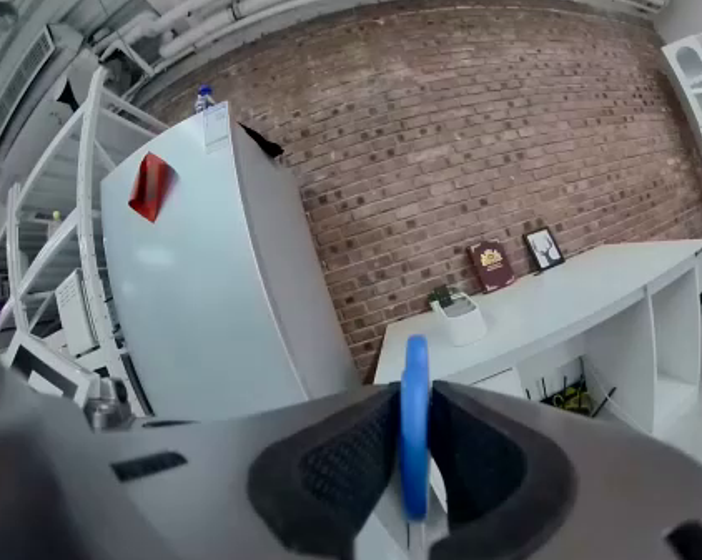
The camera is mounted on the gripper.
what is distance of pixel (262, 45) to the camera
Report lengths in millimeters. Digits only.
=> 1199
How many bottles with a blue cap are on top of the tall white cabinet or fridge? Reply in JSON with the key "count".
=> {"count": 1}
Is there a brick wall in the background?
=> Yes, there is.
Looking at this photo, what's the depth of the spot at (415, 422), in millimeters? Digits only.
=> 95
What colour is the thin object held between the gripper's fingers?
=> The object held by the gripper is blue.
